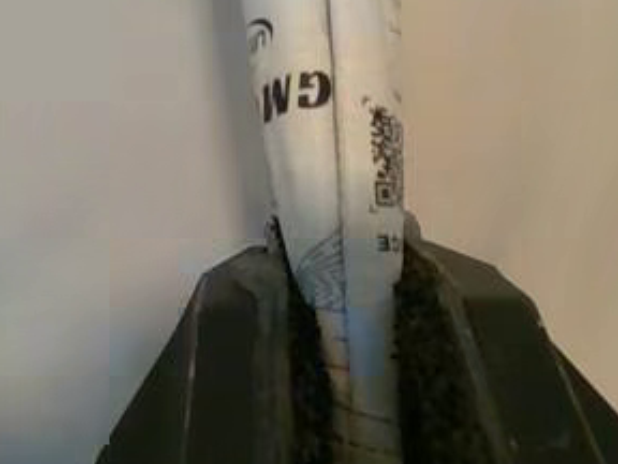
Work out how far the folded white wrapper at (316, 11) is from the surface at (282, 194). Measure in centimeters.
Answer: About 1.8 centimeters.
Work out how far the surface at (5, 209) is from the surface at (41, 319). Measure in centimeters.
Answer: About 1.9 centimeters.
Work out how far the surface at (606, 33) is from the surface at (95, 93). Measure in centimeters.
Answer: About 8.0 centimeters.
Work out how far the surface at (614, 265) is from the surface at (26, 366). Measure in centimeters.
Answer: About 8.2 centimeters.
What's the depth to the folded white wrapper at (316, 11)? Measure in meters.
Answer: About 0.084 meters.
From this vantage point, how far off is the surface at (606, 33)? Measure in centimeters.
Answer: About 13.6 centimeters.
